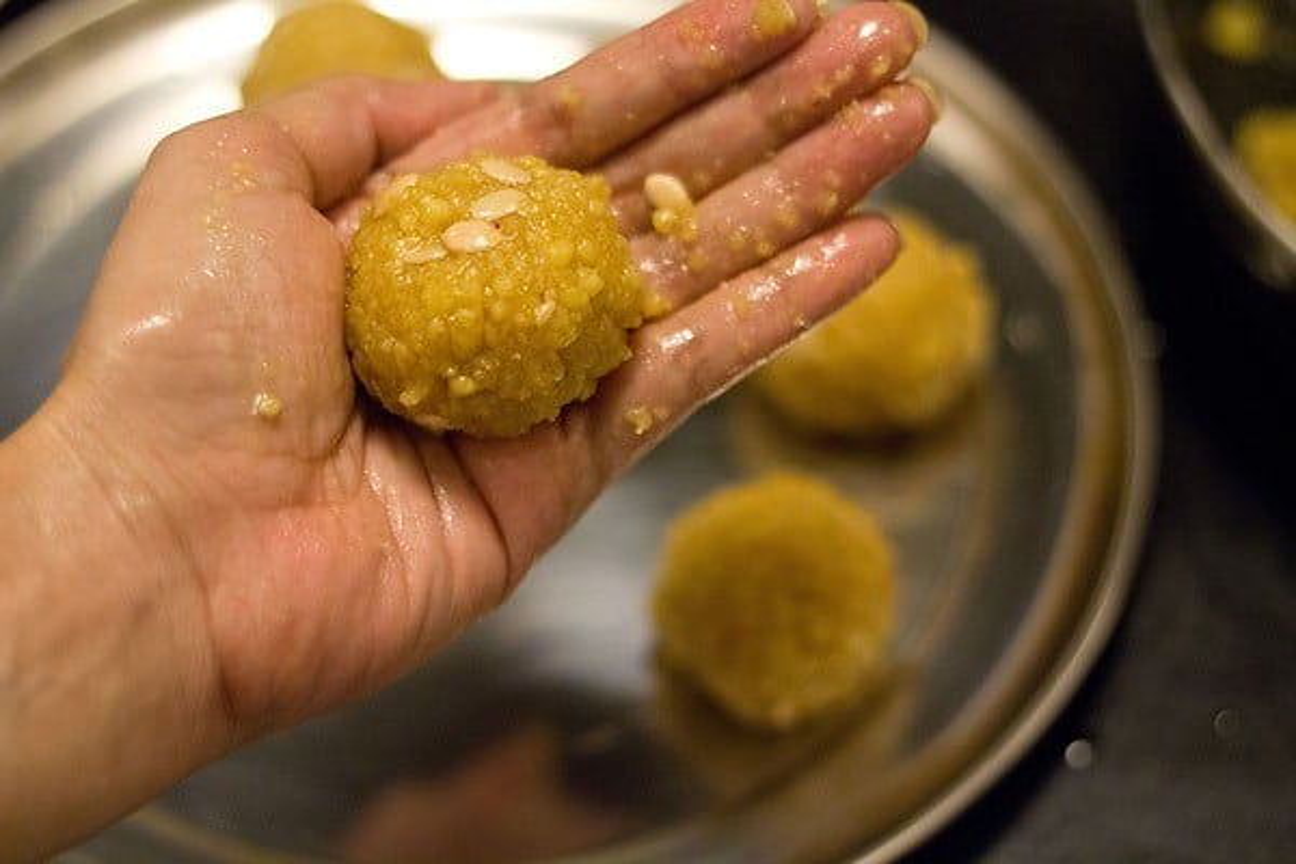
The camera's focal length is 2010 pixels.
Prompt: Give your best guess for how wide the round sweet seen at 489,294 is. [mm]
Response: 45

